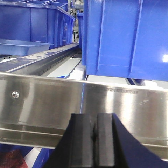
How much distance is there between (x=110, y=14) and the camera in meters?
0.302

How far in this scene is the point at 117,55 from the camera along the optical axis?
0.332 m

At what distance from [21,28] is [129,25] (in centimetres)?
49.5

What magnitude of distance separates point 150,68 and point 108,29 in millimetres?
110

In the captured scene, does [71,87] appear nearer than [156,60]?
Yes

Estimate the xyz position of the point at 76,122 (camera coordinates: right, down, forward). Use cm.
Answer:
(-0.4, 2.3, 10.1)

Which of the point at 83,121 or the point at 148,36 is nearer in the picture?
the point at 83,121

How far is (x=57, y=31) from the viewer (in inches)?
28.38

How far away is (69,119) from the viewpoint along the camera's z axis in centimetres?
22.7

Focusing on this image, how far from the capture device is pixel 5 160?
32.72 inches

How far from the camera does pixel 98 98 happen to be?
0.717 feet

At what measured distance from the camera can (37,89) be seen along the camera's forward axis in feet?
0.714

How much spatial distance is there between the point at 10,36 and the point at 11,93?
0.538 metres

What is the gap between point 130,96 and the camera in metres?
0.215

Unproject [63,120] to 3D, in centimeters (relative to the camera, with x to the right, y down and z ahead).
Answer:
(-2.6, 4.8, 22.8)

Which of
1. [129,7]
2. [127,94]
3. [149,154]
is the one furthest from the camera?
[129,7]

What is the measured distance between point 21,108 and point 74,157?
164mm
